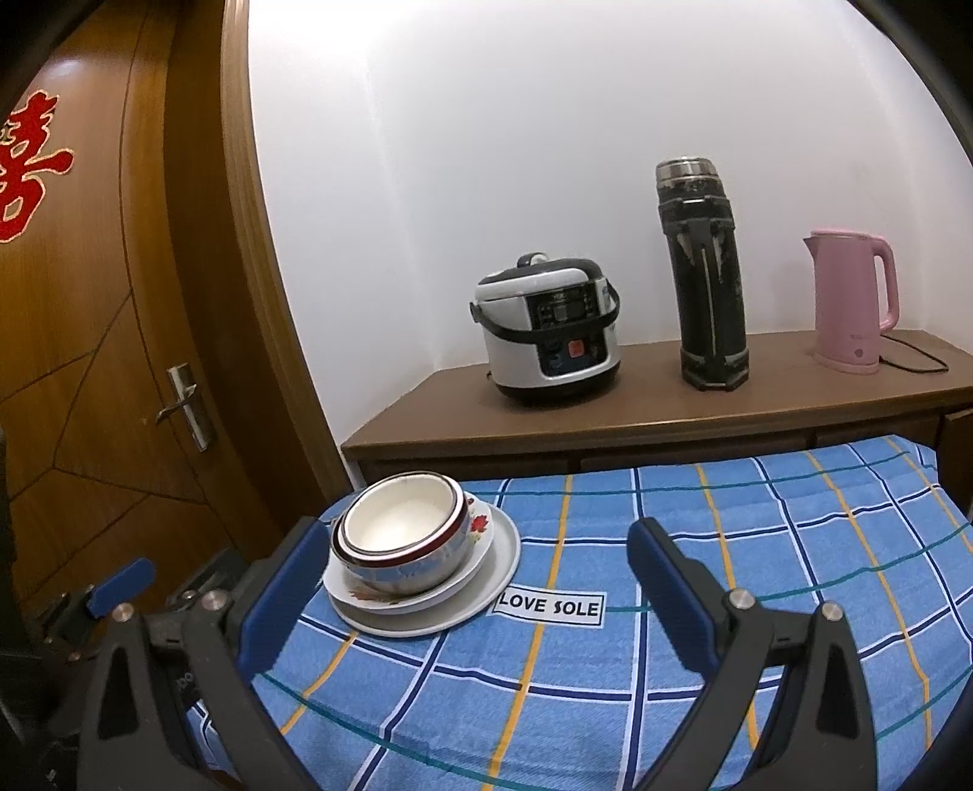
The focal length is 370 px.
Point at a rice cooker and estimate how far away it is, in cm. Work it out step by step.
Position in the image: (548, 334)
Edges: (528, 253), (572, 394)
Size in pixels = √((572 − 528)² + (394 − 253)²) = 148 px
Real size ≈ 21.2 cm
Depth = focal length × real size / size in pixels = 370 × 21.2 / 148 = 53.0 cm
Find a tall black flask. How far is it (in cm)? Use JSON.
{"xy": [709, 274], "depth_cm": 38.0}
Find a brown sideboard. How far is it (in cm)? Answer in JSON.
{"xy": [608, 414], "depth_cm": 47.3}
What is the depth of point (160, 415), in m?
0.424
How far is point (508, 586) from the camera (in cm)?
30.4
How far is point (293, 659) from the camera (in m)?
0.254
